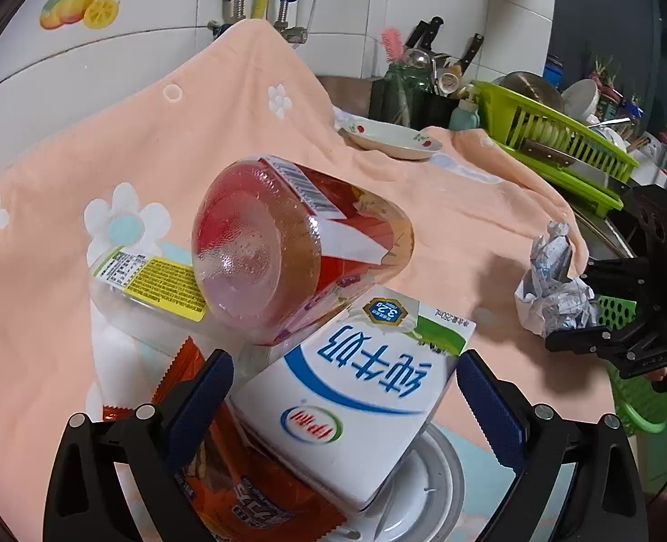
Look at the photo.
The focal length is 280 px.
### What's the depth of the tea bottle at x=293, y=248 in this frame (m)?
0.087 m

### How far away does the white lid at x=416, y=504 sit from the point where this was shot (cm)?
10.7 cm

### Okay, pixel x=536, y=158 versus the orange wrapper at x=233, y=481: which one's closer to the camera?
the orange wrapper at x=233, y=481

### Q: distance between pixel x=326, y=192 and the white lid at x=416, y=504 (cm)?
16.1 cm

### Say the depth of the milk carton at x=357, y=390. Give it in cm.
9.9 cm

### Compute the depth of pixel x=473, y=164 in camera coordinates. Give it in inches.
18.9 in

